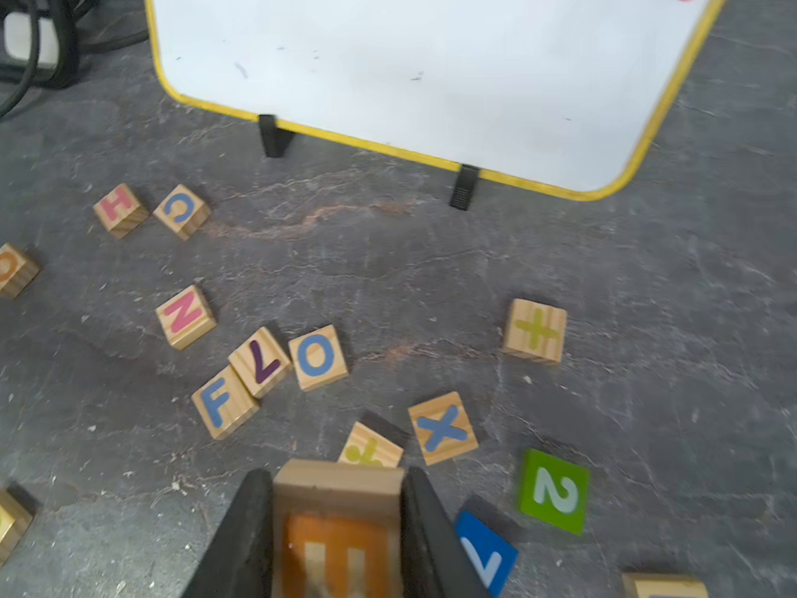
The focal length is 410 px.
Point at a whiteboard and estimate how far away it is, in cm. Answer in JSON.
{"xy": [396, 63], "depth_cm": 26.2}
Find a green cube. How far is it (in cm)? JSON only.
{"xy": [554, 490], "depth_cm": 20.6}
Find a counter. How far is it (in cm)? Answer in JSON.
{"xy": [710, 390], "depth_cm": 22.7}
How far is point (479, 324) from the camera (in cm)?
25.9
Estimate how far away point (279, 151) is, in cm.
32.3
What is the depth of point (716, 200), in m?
0.27
